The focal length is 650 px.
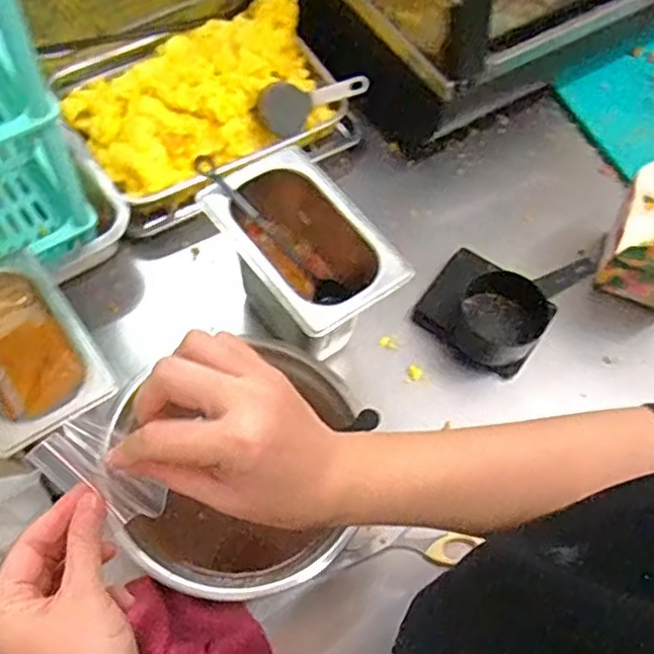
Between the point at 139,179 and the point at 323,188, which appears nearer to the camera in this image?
the point at 323,188

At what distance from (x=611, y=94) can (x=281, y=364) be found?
1.916 feet

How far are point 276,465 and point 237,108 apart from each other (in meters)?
0.53

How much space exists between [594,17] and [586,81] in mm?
118

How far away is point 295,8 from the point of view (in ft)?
2.75

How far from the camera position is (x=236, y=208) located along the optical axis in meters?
0.60

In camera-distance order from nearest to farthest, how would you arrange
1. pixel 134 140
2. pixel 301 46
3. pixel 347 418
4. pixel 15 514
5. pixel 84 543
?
pixel 84 543, pixel 15 514, pixel 347 418, pixel 134 140, pixel 301 46

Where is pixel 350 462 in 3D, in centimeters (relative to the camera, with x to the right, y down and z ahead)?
(1.3, 7.6, 35.8)

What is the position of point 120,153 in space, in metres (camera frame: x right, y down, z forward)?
(-0.221, -0.182, 0.713)

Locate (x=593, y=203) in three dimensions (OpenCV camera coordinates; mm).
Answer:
(319, -144, 831)

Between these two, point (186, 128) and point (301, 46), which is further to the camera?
point (301, 46)

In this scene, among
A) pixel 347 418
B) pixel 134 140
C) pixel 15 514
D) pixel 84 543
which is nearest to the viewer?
pixel 84 543

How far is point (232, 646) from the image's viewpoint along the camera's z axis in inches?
20.07

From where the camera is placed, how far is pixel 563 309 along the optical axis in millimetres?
738

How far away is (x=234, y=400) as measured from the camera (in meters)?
0.33

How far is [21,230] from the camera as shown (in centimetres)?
70.9

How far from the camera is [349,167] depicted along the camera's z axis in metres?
0.80

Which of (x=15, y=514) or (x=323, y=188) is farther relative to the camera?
(x=323, y=188)

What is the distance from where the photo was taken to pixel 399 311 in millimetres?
721

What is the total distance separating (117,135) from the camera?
0.71 m

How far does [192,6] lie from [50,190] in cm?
29.3

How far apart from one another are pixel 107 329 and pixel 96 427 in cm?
16.6

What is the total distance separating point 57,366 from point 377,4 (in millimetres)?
522
